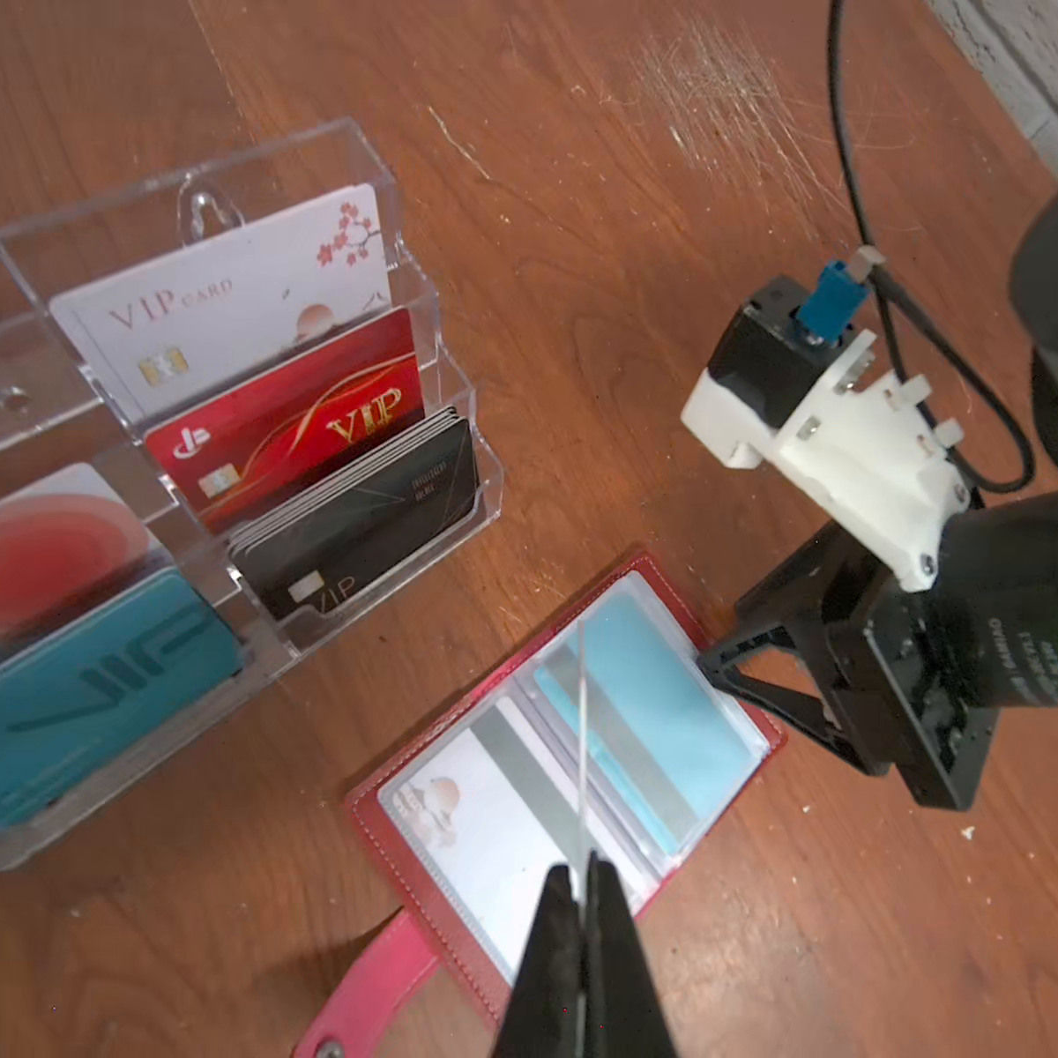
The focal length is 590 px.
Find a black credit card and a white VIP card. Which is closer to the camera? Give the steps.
Black credit card: at (308, 563), depth ~ 20.4 cm
White VIP card: at (183, 321), depth ~ 16.9 cm
Compare the depths: 16.9 < 20.4
Closer to the camera: white VIP card
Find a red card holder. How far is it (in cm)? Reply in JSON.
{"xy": [431, 909], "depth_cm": 20.5}
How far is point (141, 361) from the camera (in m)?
0.168
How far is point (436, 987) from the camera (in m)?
0.205
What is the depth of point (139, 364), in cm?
16.8
